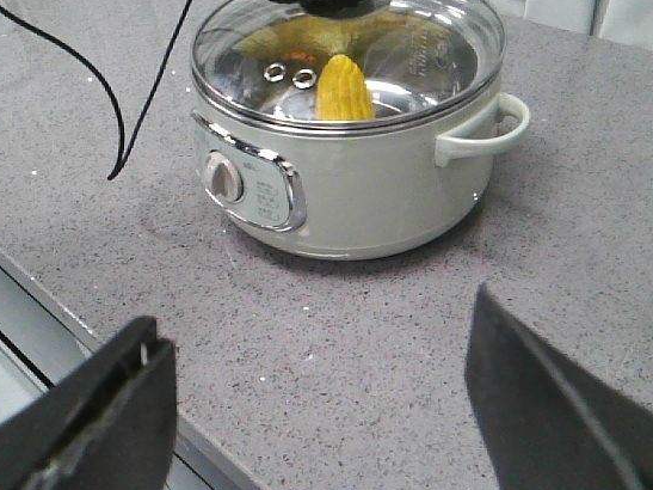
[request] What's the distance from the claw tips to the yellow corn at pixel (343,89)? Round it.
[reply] 0.39 m.
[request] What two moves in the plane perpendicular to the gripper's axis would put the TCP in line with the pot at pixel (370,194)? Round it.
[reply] Right: 0.04 m, down: 0.07 m.
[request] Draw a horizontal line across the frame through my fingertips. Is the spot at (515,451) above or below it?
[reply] Below.
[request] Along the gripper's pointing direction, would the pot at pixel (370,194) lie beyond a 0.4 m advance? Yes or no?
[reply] No.
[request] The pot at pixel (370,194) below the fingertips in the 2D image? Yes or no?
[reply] No.
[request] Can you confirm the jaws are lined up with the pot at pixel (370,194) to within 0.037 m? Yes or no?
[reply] No.
